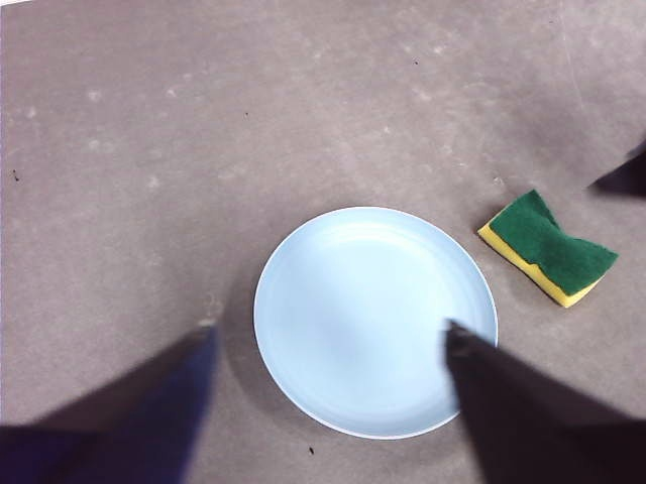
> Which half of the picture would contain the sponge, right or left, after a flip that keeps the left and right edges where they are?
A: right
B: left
A
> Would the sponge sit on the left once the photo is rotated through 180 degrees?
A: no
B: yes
B
